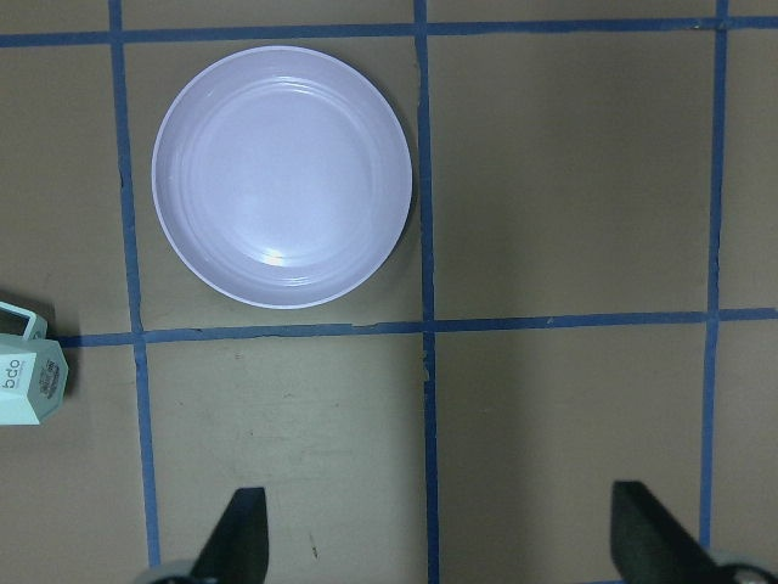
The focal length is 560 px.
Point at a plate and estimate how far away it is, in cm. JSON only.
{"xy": [282, 173], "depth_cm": 45.3}
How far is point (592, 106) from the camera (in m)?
0.459
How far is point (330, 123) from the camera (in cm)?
44.8
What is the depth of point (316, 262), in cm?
45.8
